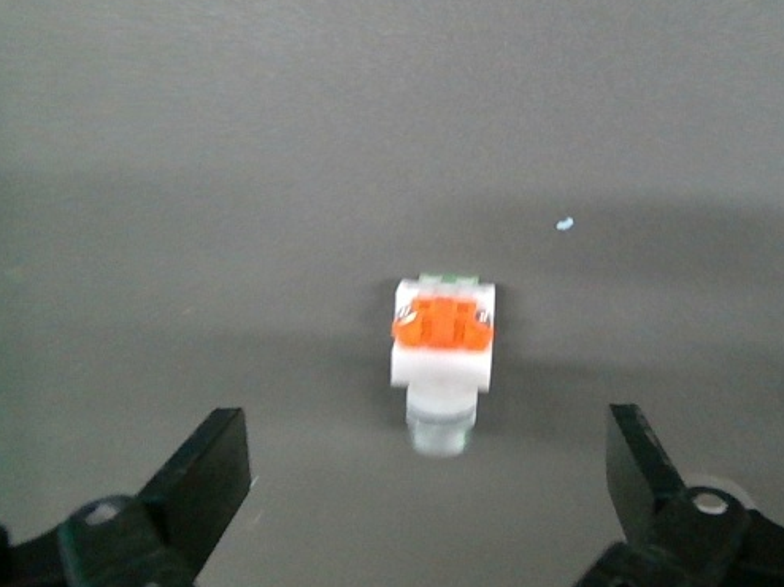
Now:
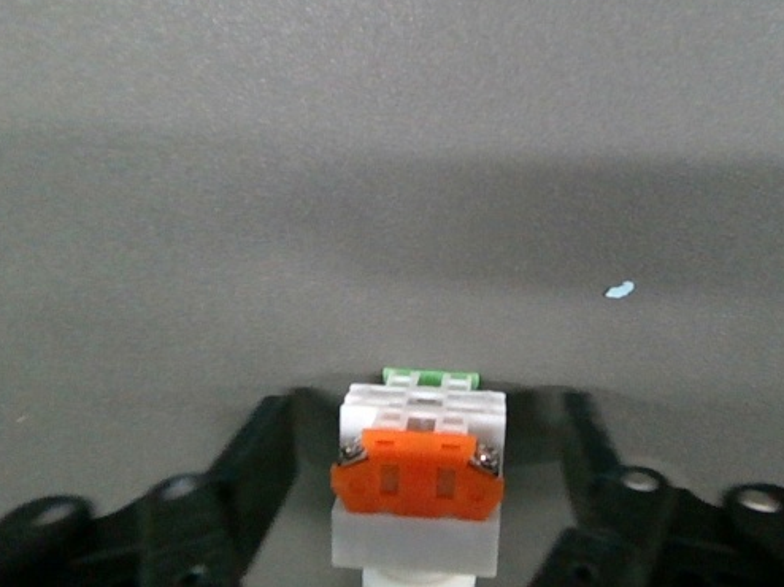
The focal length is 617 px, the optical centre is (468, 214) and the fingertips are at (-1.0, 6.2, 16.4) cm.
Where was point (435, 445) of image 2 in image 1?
[453, 307]
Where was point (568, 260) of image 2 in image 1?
[533, 206]
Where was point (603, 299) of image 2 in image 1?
[554, 230]
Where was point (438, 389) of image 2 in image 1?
[454, 284]
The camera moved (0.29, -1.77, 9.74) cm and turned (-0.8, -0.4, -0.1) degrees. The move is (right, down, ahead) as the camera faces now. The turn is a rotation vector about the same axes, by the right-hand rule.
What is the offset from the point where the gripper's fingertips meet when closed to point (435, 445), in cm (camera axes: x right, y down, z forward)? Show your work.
Same point in image 1: (453, 307)
Lens distortion: small
Corrected for the turn = (453, 307) rotated by (0.8, 0.4, 0.1) degrees = (457, 298)
Parallax in y = 298 - 445 = -147 px
Pixels from centre = 298 - 214 = 84 px
Depth = (focal length * move down - pixels from centre * move ahead) / parallax = (617 * (-1.77) - 84 * 9.74) / (-147) = (-1092.09 - 818.16) / (-147) = -1910.25 / (-147) = 13.0 cm
Right of the camera = (x - centre x) * depth / focal length = (435 - 468) * 13.0 / 617 = -0.7 cm
Down from the camera = (y - centre y) * depth / focal length = (445 - 214) * 13.0 / 617 = 4.9 cm
From the fingertips = (right, down, depth) - fingertips = (-0.7, 4.9, 13.0) - (-1.0, 6.2, 16.4) = (0.3, -1.3, -3.4) cm
Is that point where the fingertips would close? maybe
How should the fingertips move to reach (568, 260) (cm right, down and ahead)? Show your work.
Same point in image 1: (533, 206)
Lens distortion: small
Corrected for the turn = (533, 206) rotated by (0.8, 0.4, 0.1) degrees = (537, 197)
Parallax in y = 197 - 260 = -63 px
Pixels from centre = 197 - 214 = -17 px
Depth = (focal length * move down - pixels from centre * move ahead) / parallax = (617 * (-1.77) - (-17) * 9.74) / (-63) = (-1092.09 - (-165.58)) / (-63) = -926.51 / (-63) = 14.7 cm
Right of the camera = (x - centre x) * depth / focal length = (568 - 468) * 14.7 / 617 = 2.4 cm
Down from the camera = (y - centre y) * depth / focal length = (260 - 214) * 14.7 / 617 = 1.1 cm
From the fingertips = (right, down, depth) - fingertips = (2.4, 1.1, 14.7) - (-1.0, 6.2, 16.4) = (3.4, -5.1, -1.7) cm
Is that point where the fingertips would close? no
